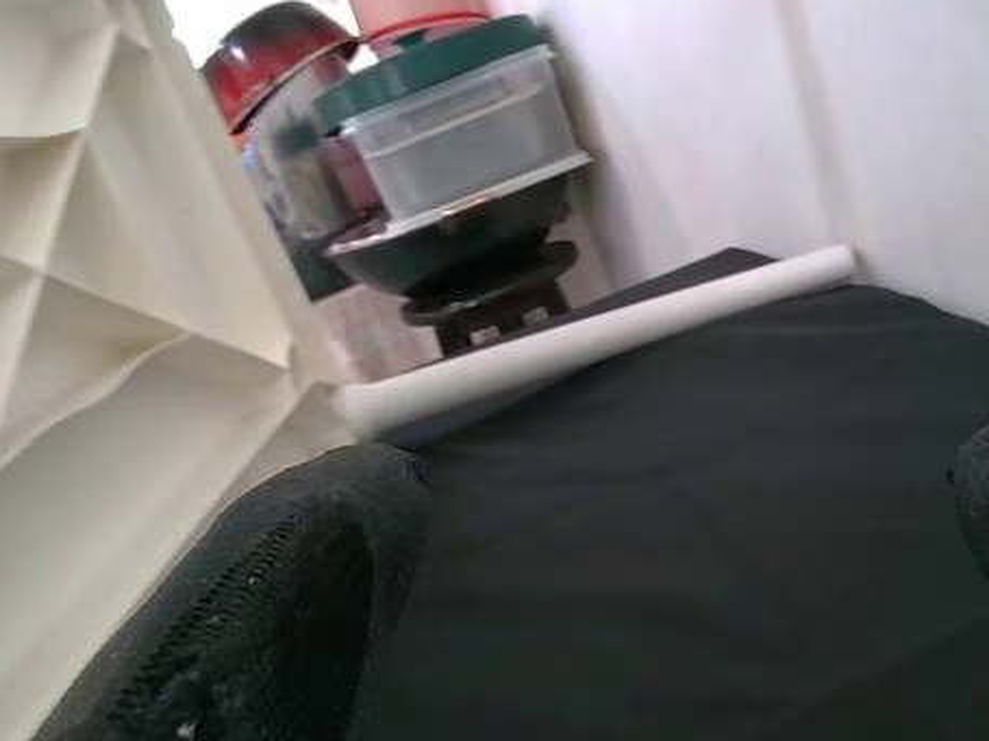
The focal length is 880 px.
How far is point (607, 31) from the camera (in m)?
0.99
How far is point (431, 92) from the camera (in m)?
1.03
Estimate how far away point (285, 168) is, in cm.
111.6
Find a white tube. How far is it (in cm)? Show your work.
Pixel: (394, 403)
Opposite edges: (344, 415), (856, 268)
Apparent span = √((856 − 344)² + (415 − 268)²) = 533 px
Actual span ≈ 43.7 cm
Distance from the camera = focal length × actual span / apparent span = 880 × 43.7 / 533 = 72.2 cm
